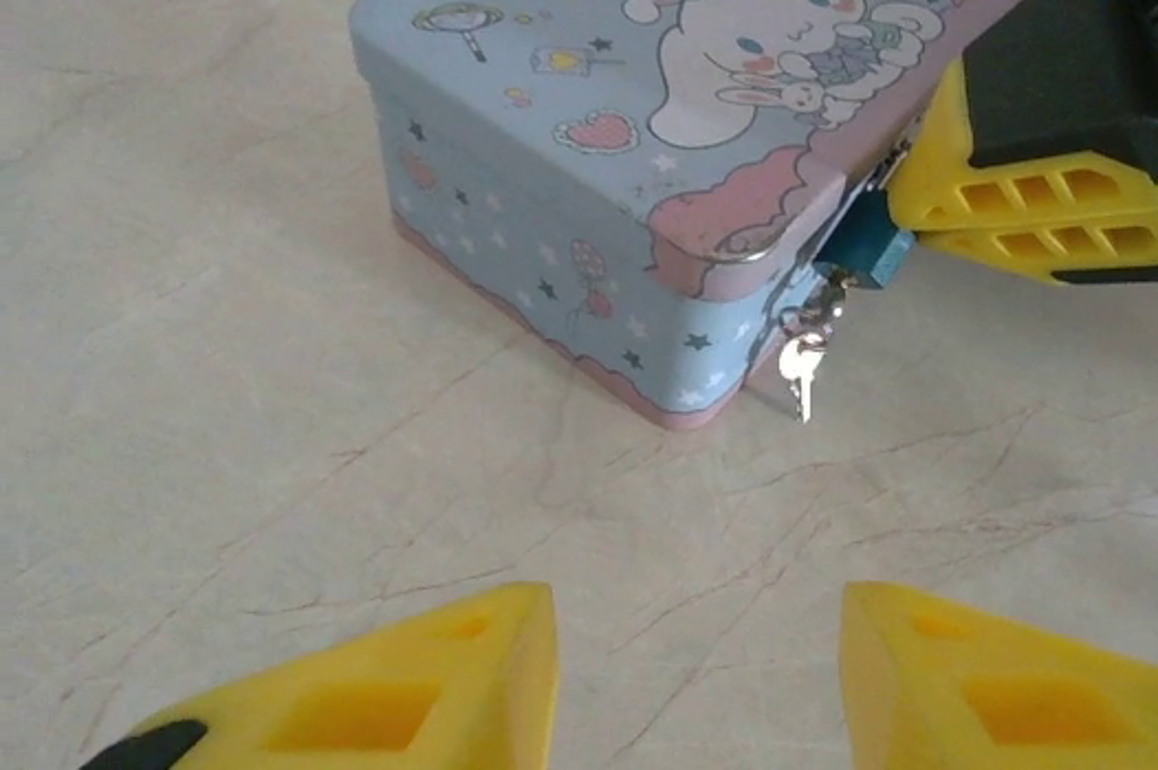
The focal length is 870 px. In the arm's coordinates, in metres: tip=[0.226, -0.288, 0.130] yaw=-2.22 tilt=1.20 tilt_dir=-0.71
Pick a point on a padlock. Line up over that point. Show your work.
Padlock: at (864, 245)
Where the gripper would land: below the image
Error right in the image ≈ 0.050 m
Error up in the image ≈ 0.117 m
Image right, in the arm's axes = (cos(yaw), sin(yaw)) = (cos(-2.22), sin(-2.22)) = (-0.605, -0.797)
Image up, in the arm's axes = (-sin(yaw), cos(yaw)) = (0.797, -0.605)
Move = error right × image right + error up × image up = 0.050 × (-0.605, -0.797) + 0.117 × (0.797, -0.605) = (0.063, -0.111) m
Target = tip + move = (0.226, -0.288) + (0.063, -0.111) = (0.289, -0.399) m
Length of the move = √(0.063² + (-0.111)²) = 0.128 m
Lined up before the move (within 0.02 m)? 0.128 ≥ 0.02, so no
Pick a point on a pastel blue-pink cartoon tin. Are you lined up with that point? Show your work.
Pastel blue-pink cartoon tin: at (661, 124)
Where the gripper would land: below the image
Error right in the image ≈ -0.003 m
Error up in the image ≈ 0.133 m
Image right, in the arm's axes = (cos(yaw), sin(yaw)) = (cos(-2.22), sin(-2.22)) = (-0.605, -0.797)
Image up, in the arm's axes = (-sin(yaw), cos(yaw)) = (0.797, -0.605)
Move = error right × image right + error up × image up = -0.003 × (-0.605, -0.797) + 0.133 × (0.797, -0.605) = (0.108, -0.078) m
Target = tip + move = (0.226, -0.288) + (0.108, -0.078) = (0.334, -0.366) m
Length of the move = √(0.108² + (-0.078)²) = 0.133 m
Lined up (within 0.02 m)? 0.133 ≥ 0.02, so no
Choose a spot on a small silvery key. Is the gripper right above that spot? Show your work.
Small silvery key: at (802, 370)
Where the gripper would land: below the image
Error right in the image ≈ 0.046 m
Error up in the image ≈ 0.115 m
Image right, in the arm's axes = (cos(yaw), sin(yaw)) = (cos(-2.22), sin(-2.22)) = (-0.605, -0.797)
Image up, in the arm's axes = (-sin(yaw), cos(yaw)) = (0.797, -0.605)
Move = error right × image right + error up × image up = 0.046 × (-0.605, -0.797) + 0.115 × (0.797, -0.605) = (0.064, -0.106) m
Target = tip + move = (0.226, -0.288) + (0.064, -0.106) = (0.290, -0.394) m
Length of the move = √(0.064² + (-0.106)²) = 0.124 m
Lined up (within 0.02 m)? 0.124 ≥ 0.02, so no
